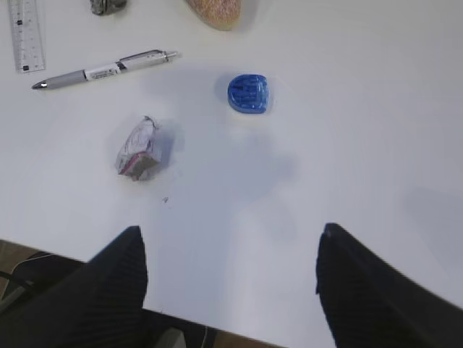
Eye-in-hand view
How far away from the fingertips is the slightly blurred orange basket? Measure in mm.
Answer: not in the image
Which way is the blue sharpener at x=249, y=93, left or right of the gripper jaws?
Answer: right
